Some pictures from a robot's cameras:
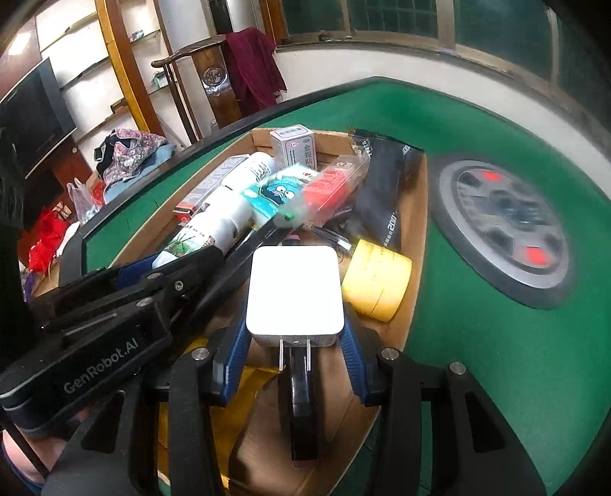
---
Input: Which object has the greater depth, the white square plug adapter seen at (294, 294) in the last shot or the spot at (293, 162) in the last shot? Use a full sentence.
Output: Of the white square plug adapter seen at (294, 294) in the last shot and the spot at (293, 162) in the last shot, the camera is farther from the spot at (293, 162) in the last shot.
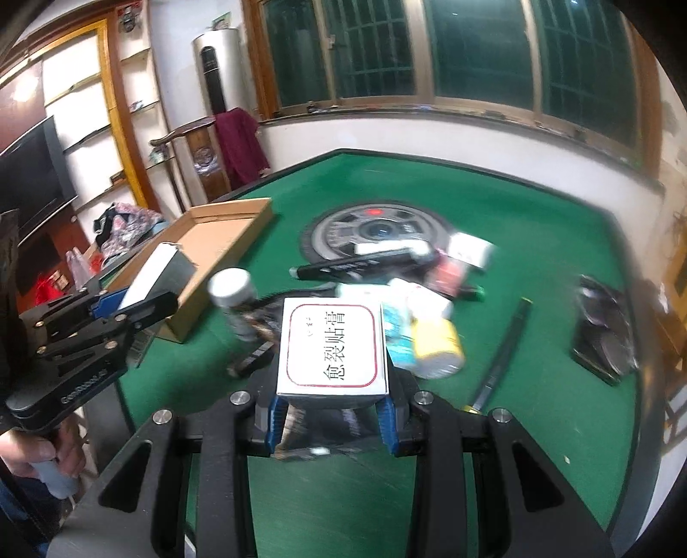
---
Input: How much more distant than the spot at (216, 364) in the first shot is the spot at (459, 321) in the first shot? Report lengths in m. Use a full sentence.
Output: The depth of the spot at (459, 321) in the first shot exceeds that of the spot at (216, 364) in the first shot by 0.051 m.
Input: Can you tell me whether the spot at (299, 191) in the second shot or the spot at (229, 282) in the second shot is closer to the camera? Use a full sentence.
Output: In the comparison between the spot at (299, 191) in the second shot and the spot at (229, 282) in the second shot, the closer to the camera is the spot at (229, 282) in the second shot.
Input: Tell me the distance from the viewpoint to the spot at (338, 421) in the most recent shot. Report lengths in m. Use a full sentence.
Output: The range from the camera to the spot at (338, 421) in the most recent shot is 0.175 m.
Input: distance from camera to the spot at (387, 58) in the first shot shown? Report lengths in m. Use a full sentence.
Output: The camera sees the spot at (387, 58) in the first shot shown at a depth of 0.886 m.
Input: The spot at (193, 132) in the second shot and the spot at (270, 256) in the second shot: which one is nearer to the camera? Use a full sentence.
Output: Of the spot at (193, 132) in the second shot and the spot at (270, 256) in the second shot, the shallower in depth is the spot at (270, 256) in the second shot.
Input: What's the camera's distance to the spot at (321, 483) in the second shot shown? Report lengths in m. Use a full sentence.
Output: The range from the camera to the spot at (321, 483) in the second shot shown is 0.143 m.
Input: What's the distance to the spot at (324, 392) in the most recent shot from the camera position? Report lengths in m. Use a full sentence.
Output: The estimated depth of the spot at (324, 392) in the most recent shot from the camera is 0.077 m.
